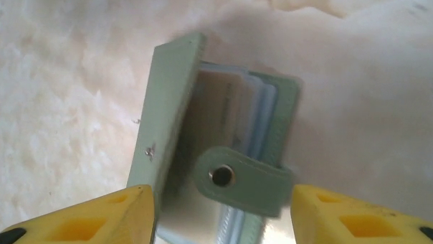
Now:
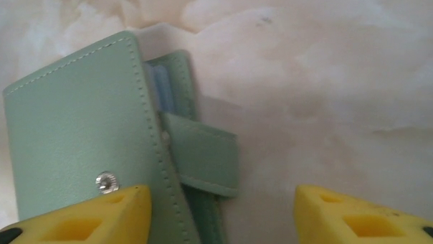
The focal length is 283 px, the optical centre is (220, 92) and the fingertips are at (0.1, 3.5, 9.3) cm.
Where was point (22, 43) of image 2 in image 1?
[182, 20]
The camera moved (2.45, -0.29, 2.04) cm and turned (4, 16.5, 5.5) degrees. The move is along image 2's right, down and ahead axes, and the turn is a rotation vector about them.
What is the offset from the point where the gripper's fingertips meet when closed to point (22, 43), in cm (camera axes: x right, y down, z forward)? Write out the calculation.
Same point in image 1: (182, 20)
Lens distortion: small
Corrected for the turn = (182, 20) rotated by (-4, -16.5, -5.5) degrees = (88, 44)
Parallax in x = 88 - 22 = 66 px
Pixels from centre = 88 - 220 = -132 px
Depth = (focal length * move right - pixels from centre * move ahead) / parallax = (283 * 2.45 - (-132) * 2.04) / 66 = (693.35 - (-269.28)) / 66 = 962.63 / 66 = 14.6 cm
Right of the camera ~ -10.4 cm
Down from the camera ~ -2.5 cm
From the fingertips = (right, down, depth) - fingertips = (-10.4, -2.5, 14.6) - (0.1, 3.5, 9.3) = (-10.5, -6.0, 5.3) cm
If I closed now, would that point be between the fingertips? no
